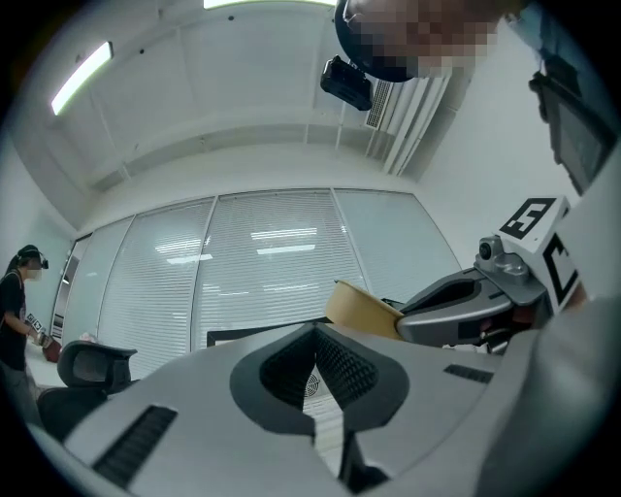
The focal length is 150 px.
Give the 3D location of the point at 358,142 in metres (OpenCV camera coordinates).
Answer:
(0.663, -1.559, 1.772)

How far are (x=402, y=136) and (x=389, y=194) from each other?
66.1cm

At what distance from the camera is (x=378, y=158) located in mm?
1763

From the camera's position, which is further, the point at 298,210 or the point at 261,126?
the point at 261,126

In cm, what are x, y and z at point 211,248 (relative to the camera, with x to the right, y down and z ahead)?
(-68.3, -1.1, 87.5)

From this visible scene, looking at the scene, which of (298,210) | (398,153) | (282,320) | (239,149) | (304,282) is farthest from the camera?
(239,149)

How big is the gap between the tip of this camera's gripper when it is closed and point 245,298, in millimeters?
784

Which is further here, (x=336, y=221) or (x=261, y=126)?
(x=261, y=126)

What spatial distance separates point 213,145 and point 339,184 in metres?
1.74

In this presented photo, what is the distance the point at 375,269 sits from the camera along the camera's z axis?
930 millimetres

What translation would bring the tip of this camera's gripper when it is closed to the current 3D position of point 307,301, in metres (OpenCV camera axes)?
(-0.037, 0.230, 0.682)

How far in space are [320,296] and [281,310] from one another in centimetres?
22.9

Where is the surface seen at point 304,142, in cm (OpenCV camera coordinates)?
(-10.8, -145.2, 169.6)

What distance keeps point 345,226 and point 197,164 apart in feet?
6.15

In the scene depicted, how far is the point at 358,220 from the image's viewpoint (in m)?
1.13

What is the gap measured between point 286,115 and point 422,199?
1.84 m

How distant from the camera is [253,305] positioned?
748 mm

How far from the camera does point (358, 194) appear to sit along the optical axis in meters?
1.30

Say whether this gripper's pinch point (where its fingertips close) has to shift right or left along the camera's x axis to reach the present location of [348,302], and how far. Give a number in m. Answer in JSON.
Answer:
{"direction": "right", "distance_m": 0.031}

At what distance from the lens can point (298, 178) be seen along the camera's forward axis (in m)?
1.31

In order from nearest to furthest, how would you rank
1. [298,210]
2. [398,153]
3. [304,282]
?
[304,282], [298,210], [398,153]

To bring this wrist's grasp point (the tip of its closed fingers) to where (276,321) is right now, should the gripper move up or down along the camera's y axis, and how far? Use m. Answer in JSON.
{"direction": "down", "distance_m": 0.324}

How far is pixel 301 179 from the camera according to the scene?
1310 millimetres

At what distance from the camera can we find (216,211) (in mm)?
1044

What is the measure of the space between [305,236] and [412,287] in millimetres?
837

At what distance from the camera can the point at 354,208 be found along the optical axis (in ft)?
3.94

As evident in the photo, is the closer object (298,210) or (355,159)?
(298,210)
